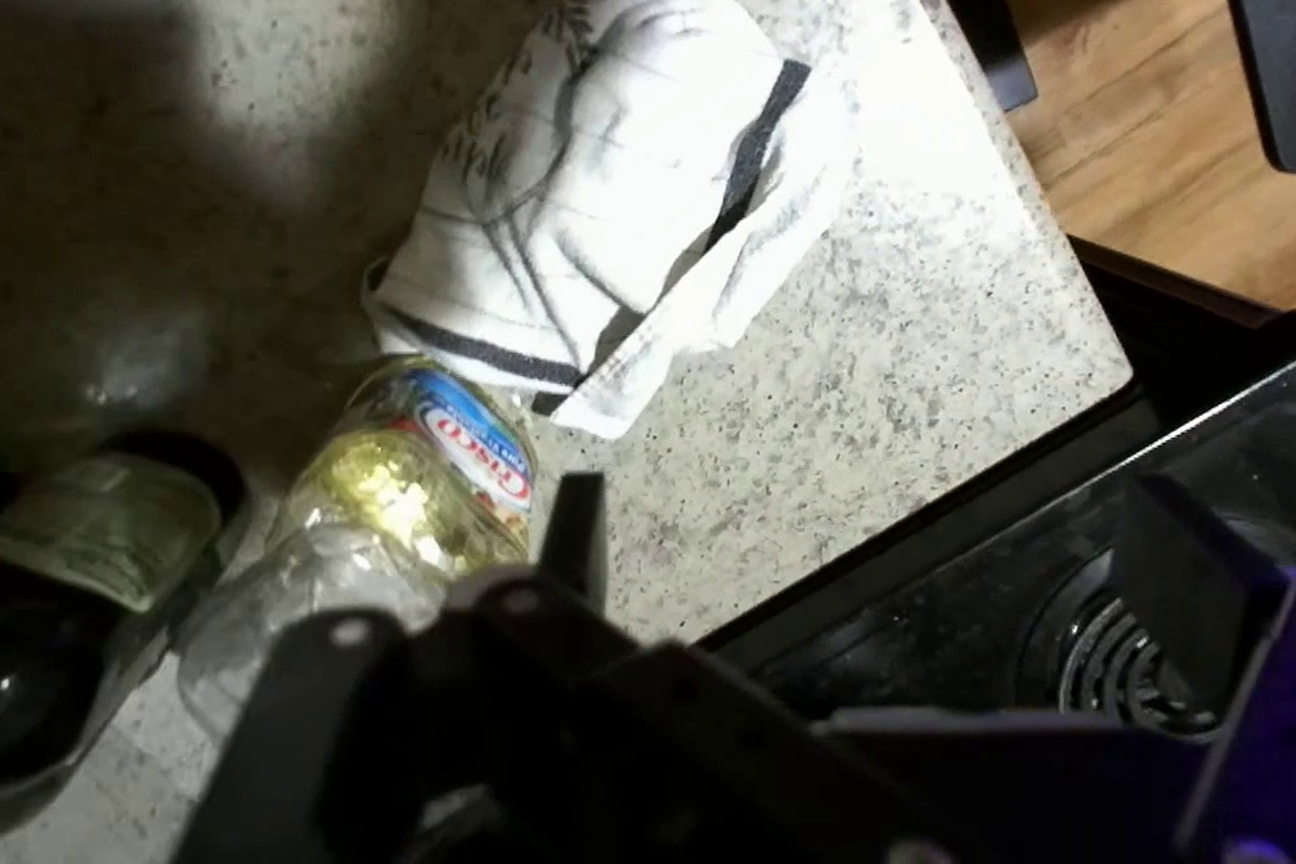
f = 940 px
- When the towel at (641, 170) is moved to the bottle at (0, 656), does it go right or left in the photo?
- Left.
- With the gripper camera view in mind, would the towel at (641, 170) be narrower than 10 centimeters? Write 1 for yes and 0 for no.
- 0
- The bottle is the goal: which vertical direction on screen gets the towel at (641, 170) there?
- Down.
